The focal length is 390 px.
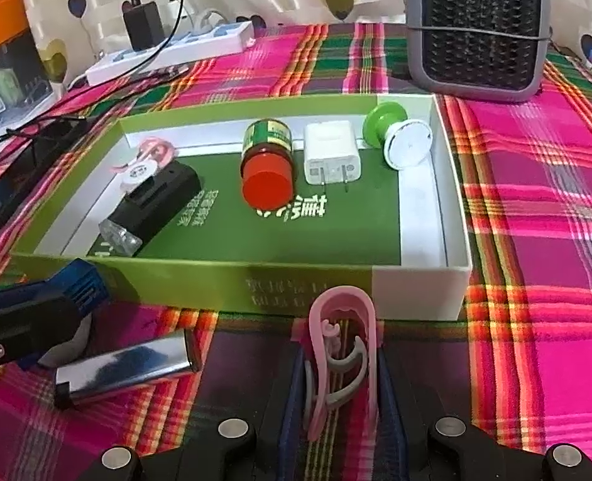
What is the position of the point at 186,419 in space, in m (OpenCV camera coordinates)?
(-0.047, 0.073, 0.143)

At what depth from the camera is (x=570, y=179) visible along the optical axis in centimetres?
20.5

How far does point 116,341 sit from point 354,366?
0.122 meters

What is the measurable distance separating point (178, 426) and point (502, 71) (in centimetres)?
31.7

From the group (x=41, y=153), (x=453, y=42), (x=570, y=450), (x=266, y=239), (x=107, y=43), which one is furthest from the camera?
(x=107, y=43)

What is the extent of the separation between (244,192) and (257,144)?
0.095ft

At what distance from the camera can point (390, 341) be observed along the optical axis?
0.502ft

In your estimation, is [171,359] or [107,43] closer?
[171,359]

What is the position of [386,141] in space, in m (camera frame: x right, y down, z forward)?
(0.051, -0.057, 0.212)

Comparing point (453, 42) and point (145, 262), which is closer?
point (145, 262)

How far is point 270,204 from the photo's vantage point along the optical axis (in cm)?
21.2

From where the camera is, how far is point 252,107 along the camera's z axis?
25.4cm

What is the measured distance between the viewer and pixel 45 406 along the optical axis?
152mm

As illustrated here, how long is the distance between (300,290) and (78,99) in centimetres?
50.2

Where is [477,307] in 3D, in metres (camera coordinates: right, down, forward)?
(0.079, 0.029, 0.155)

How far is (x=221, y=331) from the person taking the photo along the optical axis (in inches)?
6.70

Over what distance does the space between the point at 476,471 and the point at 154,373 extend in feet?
0.435

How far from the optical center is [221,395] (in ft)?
0.488

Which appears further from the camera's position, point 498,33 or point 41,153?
point 41,153

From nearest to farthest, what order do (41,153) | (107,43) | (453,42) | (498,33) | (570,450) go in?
(570,450), (498,33), (453,42), (41,153), (107,43)

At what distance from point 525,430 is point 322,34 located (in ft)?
1.625

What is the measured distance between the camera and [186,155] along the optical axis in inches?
10.98

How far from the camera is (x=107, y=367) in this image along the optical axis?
155mm
